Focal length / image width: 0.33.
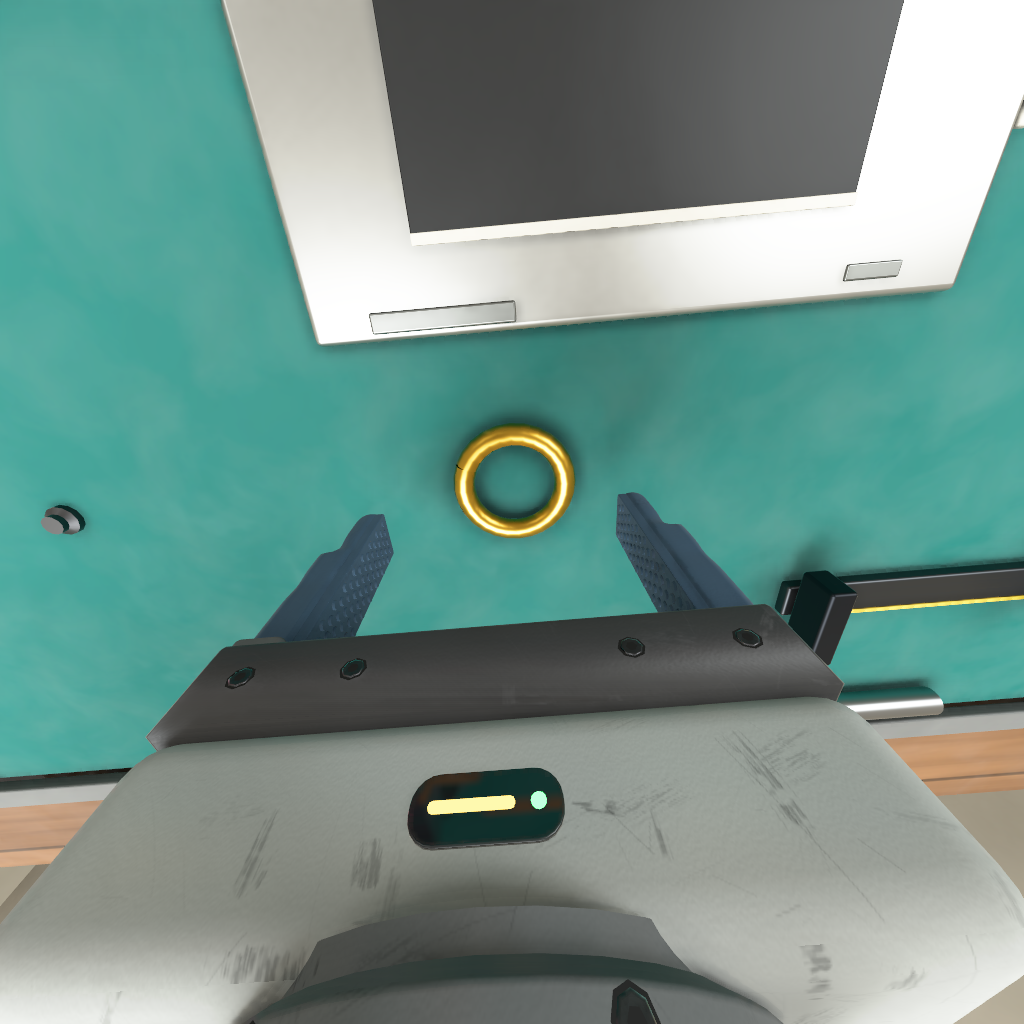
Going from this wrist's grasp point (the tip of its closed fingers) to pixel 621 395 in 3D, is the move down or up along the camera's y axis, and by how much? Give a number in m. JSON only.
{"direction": "up", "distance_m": 0.060}

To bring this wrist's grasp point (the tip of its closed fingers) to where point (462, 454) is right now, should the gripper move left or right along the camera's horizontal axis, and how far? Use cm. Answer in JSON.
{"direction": "left", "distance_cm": 2.0}

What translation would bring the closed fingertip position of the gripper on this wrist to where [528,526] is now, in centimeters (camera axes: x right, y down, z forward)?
(1.3, 0.2, 3.4)

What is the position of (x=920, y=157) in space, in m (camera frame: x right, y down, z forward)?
(0.150, -0.130, 0.139)

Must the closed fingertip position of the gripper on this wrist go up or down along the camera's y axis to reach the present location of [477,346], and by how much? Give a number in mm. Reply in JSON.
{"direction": "up", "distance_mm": 79}

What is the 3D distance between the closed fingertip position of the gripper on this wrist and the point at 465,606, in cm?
9.0

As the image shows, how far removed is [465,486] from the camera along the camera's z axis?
7.34 inches

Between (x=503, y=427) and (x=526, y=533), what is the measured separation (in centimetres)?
5.6

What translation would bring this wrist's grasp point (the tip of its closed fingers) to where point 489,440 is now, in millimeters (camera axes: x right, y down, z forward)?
(-6, -38, 13)

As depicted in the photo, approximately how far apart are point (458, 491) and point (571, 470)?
0.185 ft

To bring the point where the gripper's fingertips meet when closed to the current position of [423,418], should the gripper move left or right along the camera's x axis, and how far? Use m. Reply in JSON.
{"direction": "left", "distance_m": 0.038}

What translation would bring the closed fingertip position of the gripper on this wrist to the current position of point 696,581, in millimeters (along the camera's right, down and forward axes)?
(54, 13, -62)

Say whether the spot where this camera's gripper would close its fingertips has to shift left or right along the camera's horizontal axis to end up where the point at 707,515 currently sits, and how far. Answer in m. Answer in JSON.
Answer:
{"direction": "right", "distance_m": 0.112}

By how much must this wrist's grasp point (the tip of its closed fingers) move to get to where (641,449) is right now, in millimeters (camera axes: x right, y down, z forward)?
(69, -37, 28)

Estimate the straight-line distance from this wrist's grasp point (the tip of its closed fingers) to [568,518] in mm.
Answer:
56

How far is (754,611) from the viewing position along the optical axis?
0.074 meters

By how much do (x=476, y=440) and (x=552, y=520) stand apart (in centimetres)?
5.6

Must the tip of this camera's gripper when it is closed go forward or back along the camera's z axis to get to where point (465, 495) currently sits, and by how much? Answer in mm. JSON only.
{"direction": "forward", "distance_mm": 25}

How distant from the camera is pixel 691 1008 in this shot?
0.100 ft

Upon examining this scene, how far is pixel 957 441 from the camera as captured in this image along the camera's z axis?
19.5 cm
